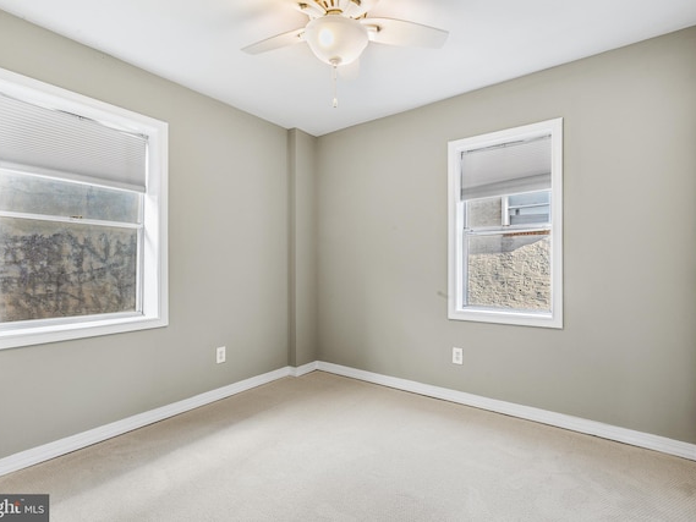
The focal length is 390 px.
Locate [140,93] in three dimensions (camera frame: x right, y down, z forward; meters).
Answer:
(-1.46, -1.18, 2.74)

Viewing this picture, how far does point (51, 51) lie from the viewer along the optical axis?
2317mm

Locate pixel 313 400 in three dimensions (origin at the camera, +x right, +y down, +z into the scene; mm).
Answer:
(-283, 1162, 3216)

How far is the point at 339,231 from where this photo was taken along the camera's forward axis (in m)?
3.94

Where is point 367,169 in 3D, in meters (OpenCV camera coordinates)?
(0.19, -0.89, 3.72)

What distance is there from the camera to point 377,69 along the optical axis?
106 inches

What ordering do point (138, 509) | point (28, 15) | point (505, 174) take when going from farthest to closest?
point (505, 174) → point (28, 15) → point (138, 509)

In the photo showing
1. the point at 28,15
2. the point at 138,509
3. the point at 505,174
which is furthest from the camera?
the point at 505,174

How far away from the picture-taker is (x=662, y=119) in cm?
229

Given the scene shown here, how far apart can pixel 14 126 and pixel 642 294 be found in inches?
153

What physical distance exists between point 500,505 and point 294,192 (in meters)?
3.07

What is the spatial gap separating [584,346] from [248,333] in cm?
268

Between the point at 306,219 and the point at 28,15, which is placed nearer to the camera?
the point at 28,15

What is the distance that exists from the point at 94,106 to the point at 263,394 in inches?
97.8

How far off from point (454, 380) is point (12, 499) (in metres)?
2.82

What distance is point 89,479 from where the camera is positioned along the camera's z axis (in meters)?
2.08

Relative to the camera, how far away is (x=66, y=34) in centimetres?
235

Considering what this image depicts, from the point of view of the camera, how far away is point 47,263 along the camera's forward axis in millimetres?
2433

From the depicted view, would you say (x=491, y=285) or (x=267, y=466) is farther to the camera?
(x=491, y=285)

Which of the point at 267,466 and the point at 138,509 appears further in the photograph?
the point at 267,466

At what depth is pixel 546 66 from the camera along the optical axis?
2663 mm

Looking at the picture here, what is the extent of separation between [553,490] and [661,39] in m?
2.68

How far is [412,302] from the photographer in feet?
11.3
